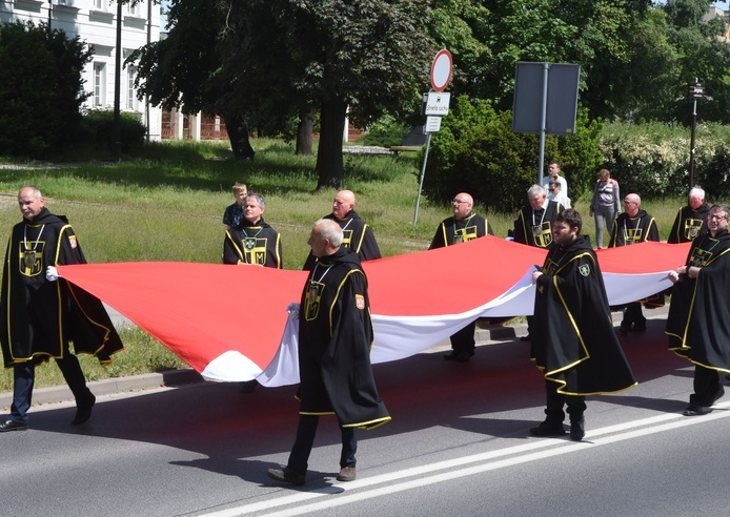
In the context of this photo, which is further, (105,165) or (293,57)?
(105,165)

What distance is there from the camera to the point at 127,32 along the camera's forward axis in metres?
52.2

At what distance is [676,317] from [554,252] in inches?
83.6

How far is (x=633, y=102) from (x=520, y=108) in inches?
1389

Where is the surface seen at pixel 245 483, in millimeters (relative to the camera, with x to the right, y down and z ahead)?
(-808, 1527, 7472)

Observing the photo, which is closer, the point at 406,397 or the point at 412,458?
the point at 412,458

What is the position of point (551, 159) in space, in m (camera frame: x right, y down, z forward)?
(4.50, -2.40, 26.63)

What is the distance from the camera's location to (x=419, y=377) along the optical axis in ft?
36.6

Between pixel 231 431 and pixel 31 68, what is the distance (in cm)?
3192

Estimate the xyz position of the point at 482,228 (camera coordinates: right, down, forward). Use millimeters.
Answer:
(1294, -331, 12182)

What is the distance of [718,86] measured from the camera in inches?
2619

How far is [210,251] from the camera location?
17399 millimetres

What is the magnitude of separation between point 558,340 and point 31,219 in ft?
14.2

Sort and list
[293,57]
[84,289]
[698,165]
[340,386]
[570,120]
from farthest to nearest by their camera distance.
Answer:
[698,165] → [293,57] → [570,120] → [84,289] → [340,386]

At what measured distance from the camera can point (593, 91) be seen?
42.7 m

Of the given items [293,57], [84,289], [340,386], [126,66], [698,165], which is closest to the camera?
[340,386]

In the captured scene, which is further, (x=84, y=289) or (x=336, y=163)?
(x=336, y=163)

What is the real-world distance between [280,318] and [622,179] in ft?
84.0

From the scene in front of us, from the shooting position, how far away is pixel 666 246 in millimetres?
13174

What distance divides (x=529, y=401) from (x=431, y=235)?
1176cm

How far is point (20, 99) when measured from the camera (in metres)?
37.9

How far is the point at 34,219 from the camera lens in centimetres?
891

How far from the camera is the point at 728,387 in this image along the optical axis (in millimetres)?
10898
